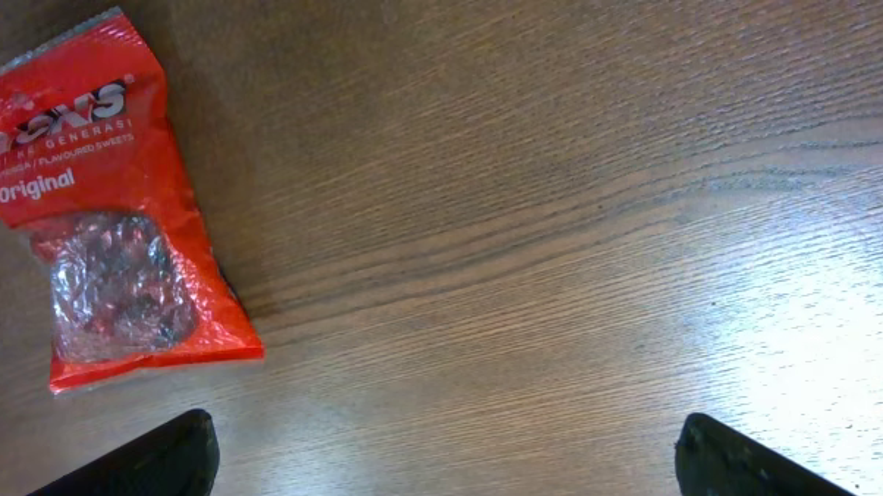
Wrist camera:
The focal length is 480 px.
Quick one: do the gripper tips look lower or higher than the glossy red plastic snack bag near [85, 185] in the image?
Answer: Lower.
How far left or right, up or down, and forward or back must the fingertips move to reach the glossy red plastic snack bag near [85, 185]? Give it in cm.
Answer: 16.2 centimetres to the left, 1.5 centimetres up, 13.4 centimetres forward.
